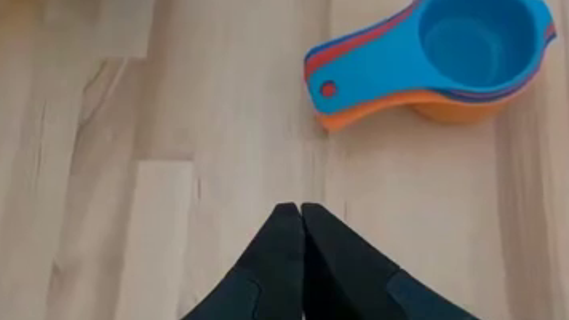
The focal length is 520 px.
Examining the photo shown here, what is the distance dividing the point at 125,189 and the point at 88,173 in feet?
0.10

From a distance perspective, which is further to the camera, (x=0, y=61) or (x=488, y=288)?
(x=0, y=61)

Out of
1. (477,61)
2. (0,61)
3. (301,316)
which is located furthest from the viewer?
(0,61)

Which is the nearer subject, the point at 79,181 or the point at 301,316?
the point at 301,316

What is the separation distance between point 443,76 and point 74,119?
26.0 centimetres

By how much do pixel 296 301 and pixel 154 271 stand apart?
298 mm

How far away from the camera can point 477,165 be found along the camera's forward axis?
0.35 metres

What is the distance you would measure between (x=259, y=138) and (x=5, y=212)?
0.624ft

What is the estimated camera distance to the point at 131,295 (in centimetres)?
34.3

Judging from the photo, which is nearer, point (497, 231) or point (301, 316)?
point (301, 316)

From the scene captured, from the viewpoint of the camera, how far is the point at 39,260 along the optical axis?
352mm

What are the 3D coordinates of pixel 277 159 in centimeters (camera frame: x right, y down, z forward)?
(-0.6, -0.1, 36.0)

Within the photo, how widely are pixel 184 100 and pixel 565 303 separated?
27.9cm

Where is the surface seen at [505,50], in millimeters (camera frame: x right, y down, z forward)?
(135, -67, 321)

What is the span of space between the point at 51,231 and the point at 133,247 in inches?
2.42

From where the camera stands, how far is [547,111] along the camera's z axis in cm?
35.6

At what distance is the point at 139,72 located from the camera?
0.38 meters

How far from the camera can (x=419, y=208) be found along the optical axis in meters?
0.34

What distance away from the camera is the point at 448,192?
0.35 meters

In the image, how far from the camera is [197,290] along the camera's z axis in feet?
1.12

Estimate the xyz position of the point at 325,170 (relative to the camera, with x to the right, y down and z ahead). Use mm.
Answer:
(27, 7, 356)

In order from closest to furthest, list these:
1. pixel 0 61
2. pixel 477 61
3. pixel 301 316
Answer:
1. pixel 301 316
2. pixel 477 61
3. pixel 0 61

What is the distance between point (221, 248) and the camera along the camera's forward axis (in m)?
0.35
